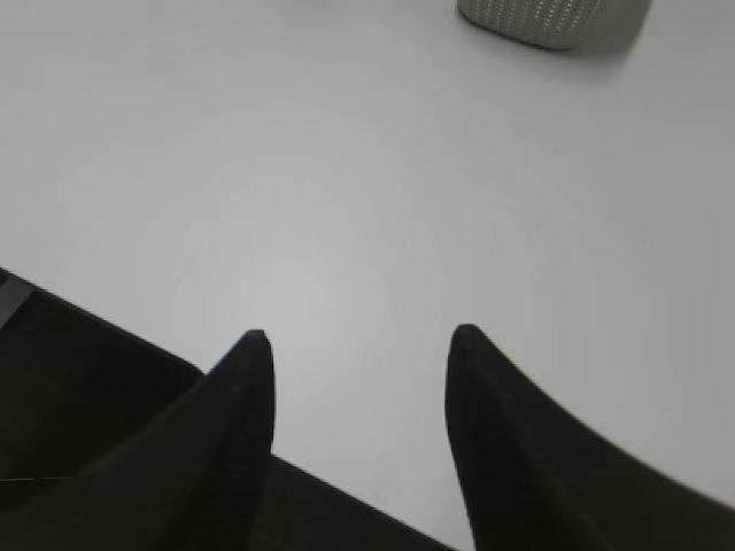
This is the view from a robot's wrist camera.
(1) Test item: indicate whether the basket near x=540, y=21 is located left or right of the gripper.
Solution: right
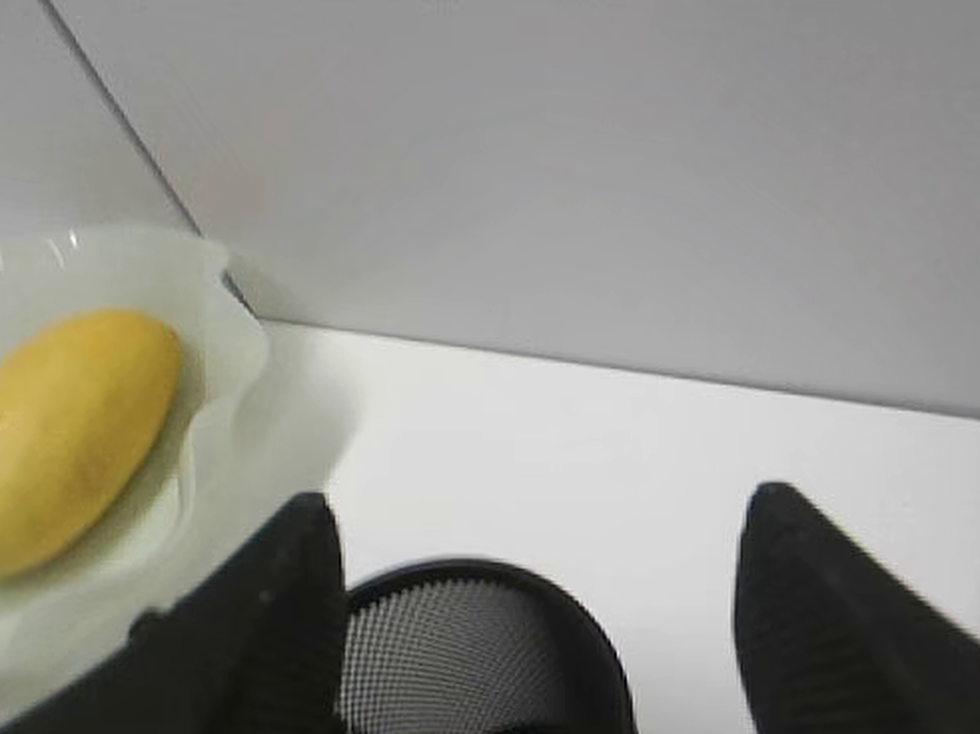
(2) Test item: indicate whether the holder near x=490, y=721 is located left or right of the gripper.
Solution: left
